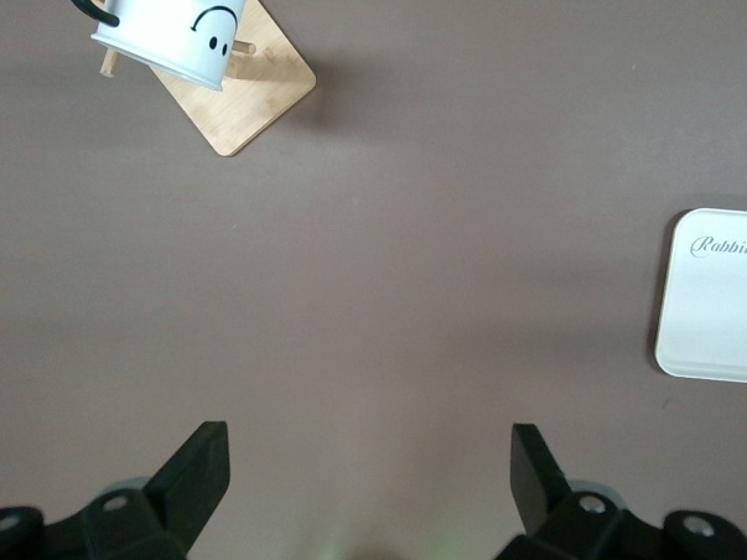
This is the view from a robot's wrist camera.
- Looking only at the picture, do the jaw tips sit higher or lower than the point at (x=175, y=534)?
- The jaw tips are higher in the picture.
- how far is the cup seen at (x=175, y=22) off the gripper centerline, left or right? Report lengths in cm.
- The TCP must translate sideways to align with the cup seen at (x=175, y=22), by 14.8 centimetres left.
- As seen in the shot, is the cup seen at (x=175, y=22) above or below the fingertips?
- The cup seen at (x=175, y=22) appears above the fingertips in the shot.
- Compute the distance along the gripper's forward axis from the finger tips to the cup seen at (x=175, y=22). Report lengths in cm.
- The fingertips would draw level with the cup seen at (x=175, y=22) after a forward move of 18.9 centimetres.
